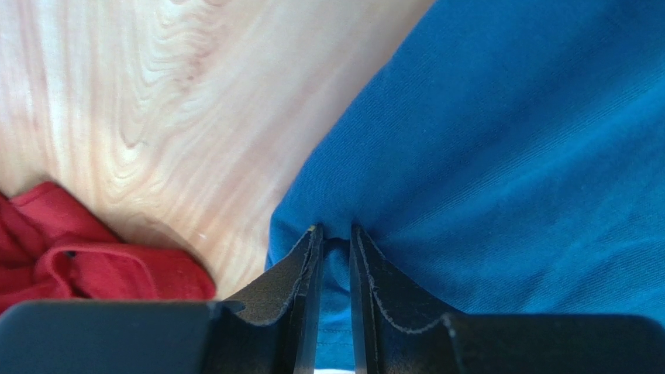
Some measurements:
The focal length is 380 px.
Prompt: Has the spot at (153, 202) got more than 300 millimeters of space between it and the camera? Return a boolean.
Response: false

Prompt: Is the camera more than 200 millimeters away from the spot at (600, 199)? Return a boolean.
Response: false

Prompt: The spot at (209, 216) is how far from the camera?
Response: It's roughly 190 millimeters from the lens.

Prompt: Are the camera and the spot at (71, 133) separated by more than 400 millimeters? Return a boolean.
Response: false

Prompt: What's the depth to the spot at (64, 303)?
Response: 34 millimeters from the camera.

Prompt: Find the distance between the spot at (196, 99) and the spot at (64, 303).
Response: Roughly 120 millimeters.

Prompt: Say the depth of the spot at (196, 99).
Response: The camera is 142 millimeters from the spot at (196, 99).

